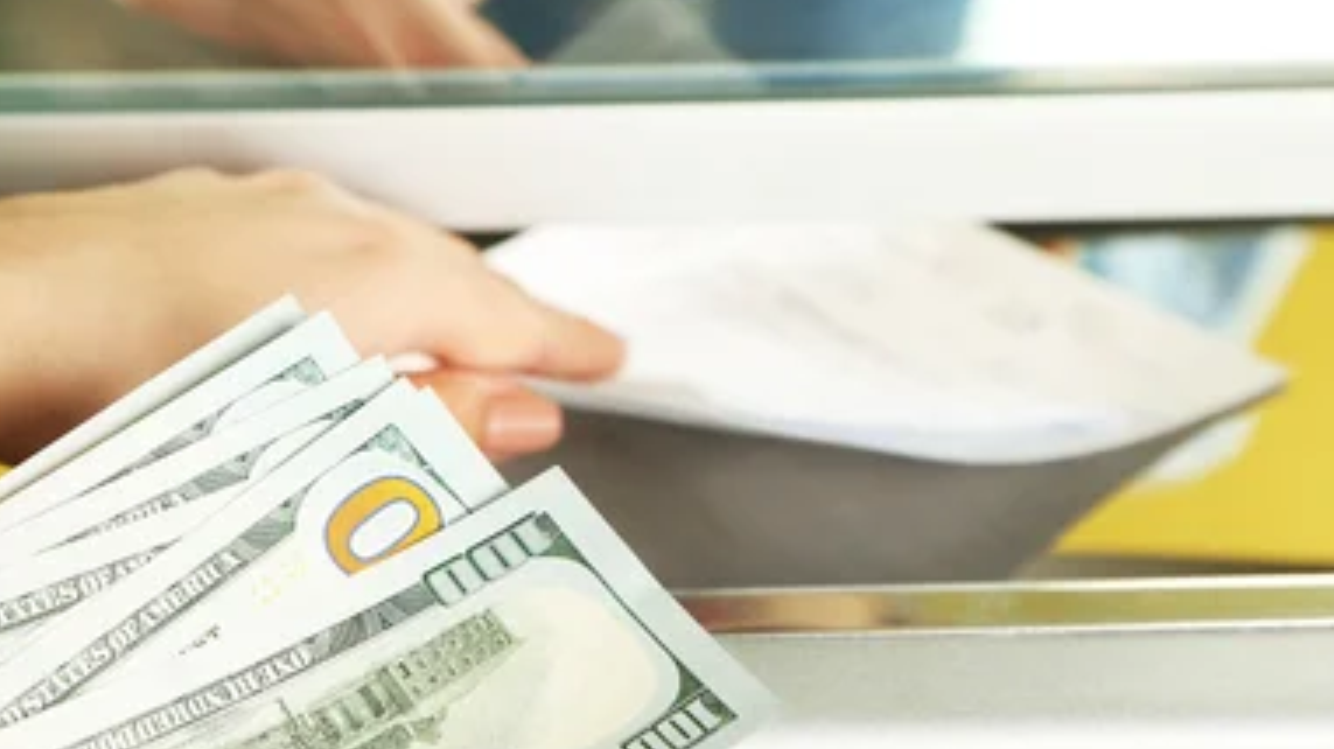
Q1. If I drew a straight line from the white paper document @ <884, 341> to the point at <1258, 575>, how long would it be, in metres? No need to be exact.
A1. Best guess: 0.12 metres.

Q2. Along the viewing direction, how far away is the white paper document @ <884, 341>, in metres? No need to be exact.
A2. Estimated at 0.80 metres.

Q3. distance the point at <992, 386> and the point at <180, 421>
(Unit: metres) No need to be exact.
A3. It comes to 0.20 metres.

Q4. Can you tell how far the point at <1258, 575> is from the camera, in metres? No need to be exact.
A4. The depth is 0.73 metres.

Q5. What's the camera depth reading for the point at <992, 386>, in metres? No need to be exact.
A5. I'd estimate 0.79 metres.

Q6. is the point at <1017, 85> closer than 0.38 metres to the camera
(Y/N)
A6. N

